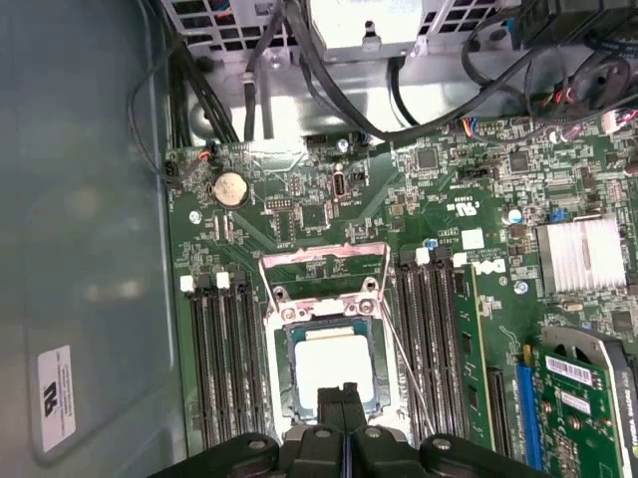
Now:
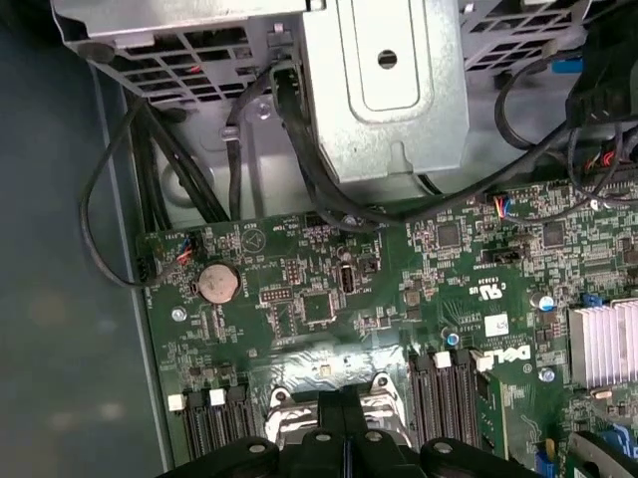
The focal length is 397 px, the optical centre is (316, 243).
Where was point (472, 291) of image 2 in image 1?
[449, 208]
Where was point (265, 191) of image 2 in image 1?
[273, 126]
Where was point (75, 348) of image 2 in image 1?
[114, 190]
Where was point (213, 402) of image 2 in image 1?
[219, 285]
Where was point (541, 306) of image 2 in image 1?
[511, 218]
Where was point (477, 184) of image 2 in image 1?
[450, 114]
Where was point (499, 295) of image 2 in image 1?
[474, 212]
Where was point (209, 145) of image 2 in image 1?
[230, 91]
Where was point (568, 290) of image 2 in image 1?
[536, 210]
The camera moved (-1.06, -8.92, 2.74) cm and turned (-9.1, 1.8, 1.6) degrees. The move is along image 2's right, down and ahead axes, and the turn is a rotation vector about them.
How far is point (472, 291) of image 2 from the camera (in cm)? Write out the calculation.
Same point in image 1: (449, 208)
Lens distortion: small
Corrected for the turn = (449, 208) rotated by (9.1, -1.8, -1.6) degrees = (437, 140)
Parallax in y = 140 - 291 = -151 px
Pixels from centre = 140 - 243 = -103 px
Depth = (focal length · move down - pixels from centre · move ahead) / parallax = (397 · (-8.92) - (-103) · 2.74) / (-151) = (-3541.24 - (-282.22)) / (-151) = -3259.02 / (-151) = 21.6 cm
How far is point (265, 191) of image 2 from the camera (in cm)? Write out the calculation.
Same point in image 1: (273, 126)
Lens distortion: small
Corrected for the turn = (273, 126) rotated by (9.1, -1.8, -1.6) degrees = (253, 54)
Parallax in y = 54 - 191 = -137 px
Pixels from centre = 54 - 243 = -189 px
Depth = (focal length · move down - pixels from centre · move ahead) / parallax = (397 · (-8.92) - (-189) · 2.74) / (-137) = (-3541.24 - (-517.86)) / (-137) = -3023.38 / (-137) = 22.1 cm
